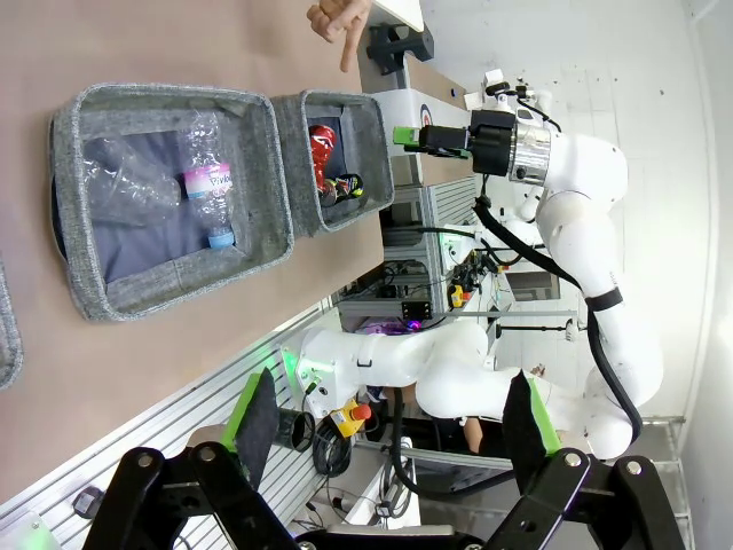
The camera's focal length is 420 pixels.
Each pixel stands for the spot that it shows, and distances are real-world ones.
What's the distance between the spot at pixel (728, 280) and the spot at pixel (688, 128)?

Approximately 1.18 metres

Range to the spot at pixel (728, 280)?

Approximately 2.28 metres

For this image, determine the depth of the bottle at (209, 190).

Approximately 0.45 metres

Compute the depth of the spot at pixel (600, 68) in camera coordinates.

Approximately 2.53 metres

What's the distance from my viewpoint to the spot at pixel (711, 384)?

Approximately 2.47 metres

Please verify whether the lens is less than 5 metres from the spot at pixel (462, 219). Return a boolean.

True

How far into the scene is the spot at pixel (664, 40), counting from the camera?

Approximately 2.20 metres

